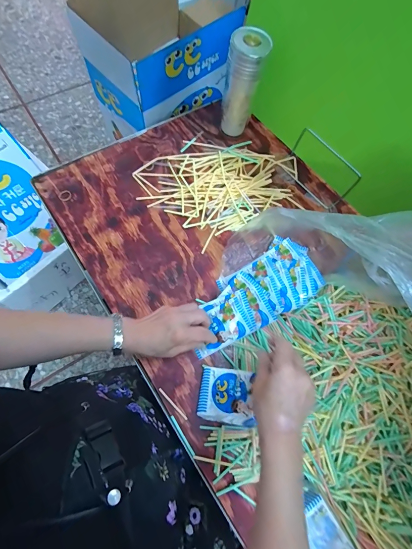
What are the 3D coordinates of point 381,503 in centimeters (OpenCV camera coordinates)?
(24.0, 31.4, 39.6)

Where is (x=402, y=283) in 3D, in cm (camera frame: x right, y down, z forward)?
(19.2, 0.9, 28.3)

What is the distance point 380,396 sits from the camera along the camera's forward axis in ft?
1.452

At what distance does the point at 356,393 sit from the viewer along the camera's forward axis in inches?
17.12

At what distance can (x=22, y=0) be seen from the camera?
5.009 feet

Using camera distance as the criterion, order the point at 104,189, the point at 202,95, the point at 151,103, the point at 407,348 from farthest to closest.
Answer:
1. the point at 202,95
2. the point at 151,103
3. the point at 104,189
4. the point at 407,348

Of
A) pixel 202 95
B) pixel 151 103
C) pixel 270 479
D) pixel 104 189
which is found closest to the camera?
pixel 270 479

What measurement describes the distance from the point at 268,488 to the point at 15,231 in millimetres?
957

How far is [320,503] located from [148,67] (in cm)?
78.5

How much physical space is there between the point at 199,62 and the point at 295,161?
0.307 meters

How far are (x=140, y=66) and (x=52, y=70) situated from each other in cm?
130.9

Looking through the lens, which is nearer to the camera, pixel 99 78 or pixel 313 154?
pixel 313 154

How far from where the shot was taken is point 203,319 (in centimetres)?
44.0

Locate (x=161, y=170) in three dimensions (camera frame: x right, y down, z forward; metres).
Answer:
(-0.091, -0.213, 0.593)

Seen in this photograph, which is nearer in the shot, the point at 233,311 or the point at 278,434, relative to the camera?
the point at 278,434

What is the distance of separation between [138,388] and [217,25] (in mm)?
728

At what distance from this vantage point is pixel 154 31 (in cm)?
75.8

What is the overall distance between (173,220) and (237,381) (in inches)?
12.33

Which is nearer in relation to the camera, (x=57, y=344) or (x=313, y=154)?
(x=57, y=344)

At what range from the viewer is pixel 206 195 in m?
0.574

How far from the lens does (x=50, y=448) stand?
224 mm

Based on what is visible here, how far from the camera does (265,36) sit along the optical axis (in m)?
0.476

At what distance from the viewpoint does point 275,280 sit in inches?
19.17
